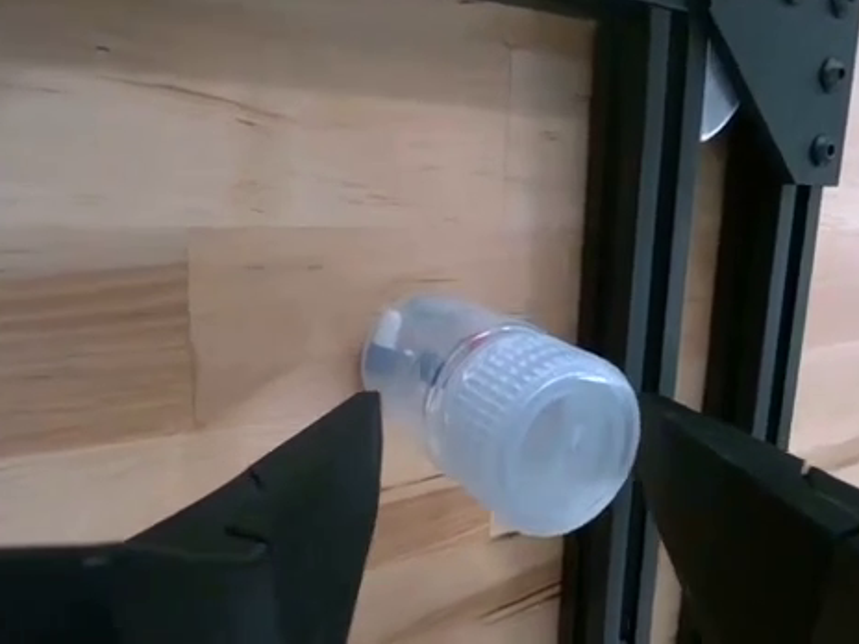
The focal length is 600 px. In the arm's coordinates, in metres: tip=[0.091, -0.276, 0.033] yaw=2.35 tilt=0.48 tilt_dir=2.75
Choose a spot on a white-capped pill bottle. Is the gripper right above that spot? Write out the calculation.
White-capped pill bottle: pixel (510, 417)
Spot straight below the gripper: (517, 414)
Gap right in the image ~ -0.009 m
Gap up in the image ~ 0.006 m
Image right, in the arm's axes = (cos(yaw), sin(yaw)) = (cos(2.35), sin(2.35)) = (-0.703, 0.711)
Image up, in the arm's axes = (-sin(yaw), cos(yaw)) = (-0.711, -0.703)
Move = gap right * image right + gap up * image up = -0.009 * (-0.703, 0.711) + 0.006 * (-0.711, -0.703) = (0.002, -0.011) m
New position = tip + move = (0.091, -0.276) + (0.002, -0.011) = (0.093, -0.287) m
Distance to move = sqrt(0.002**2 + (-0.011)**2) = 0.011 m
Lined up (within 0.02 m)? 0.011 < 0.02, so yes
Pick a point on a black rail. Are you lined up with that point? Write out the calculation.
Black rail: pixel (658, 256)
Spot straight below the gripper: (517, 414)
Gap right in the image ~ 0.061 m
Gap up in the image ~ 0.024 m
Image right, in the arm's axes = (cos(yaw), sin(yaw)) = (cos(2.35), sin(2.35)) = (-0.703, 0.711)
Image up, in the arm's axes = (-sin(yaw), cos(yaw)) = (-0.711, -0.703)
Move = gap right * image right + gap up * image up = 0.061 * (-0.703, 0.711) + 0.024 * (-0.711, -0.703) = (-0.060, 0.026) m
New position = tip + move = (0.091, -0.276) + (-0.060, 0.026) = (0.031, -0.250) m
Distance to move = sqrt((-0.060)**2 + 0.026**2) = 0.065 m
Lined up (within 0.02 m)? 0.065 >= 0.02, so no
